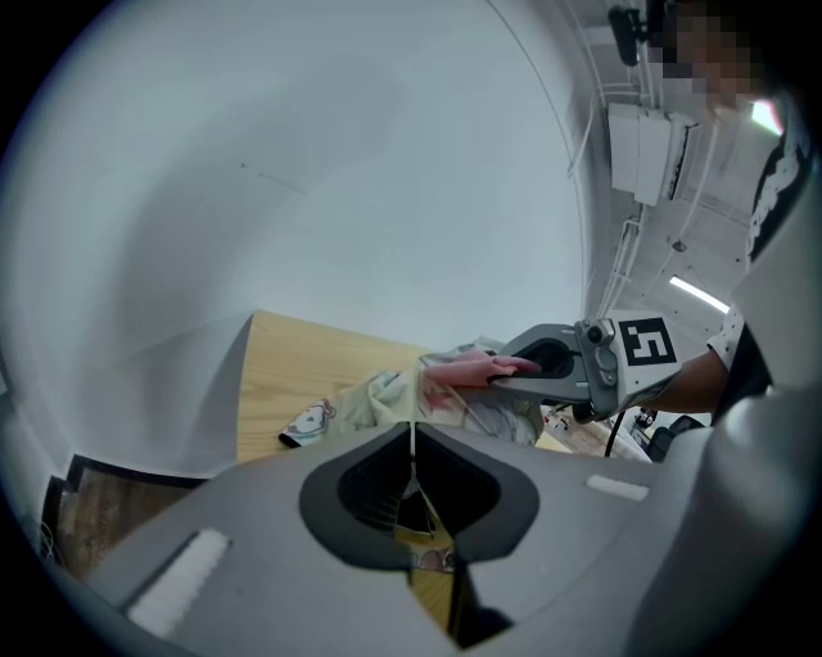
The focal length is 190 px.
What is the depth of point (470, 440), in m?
0.08
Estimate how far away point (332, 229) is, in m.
0.36
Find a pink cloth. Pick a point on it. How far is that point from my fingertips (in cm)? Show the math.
Where the fingertips would meet: pixel (426, 415), depth ~ 11.0 cm
Pink cloth: pixel (472, 368), depth ~ 19.1 cm
Forward = object depth - fingertip depth = 19.1 - 11.0 = 8.1 cm
Right of the fingertips ~ 5.2 cm
Down from the fingertips ~ -1.0 cm
Distance = sqrt(forward**2 + right**2 + down**2) = sqrt(8.1**2 + 5.2**2 + (-1.0)**2) = 9.7 cm
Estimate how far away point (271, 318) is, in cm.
32.7
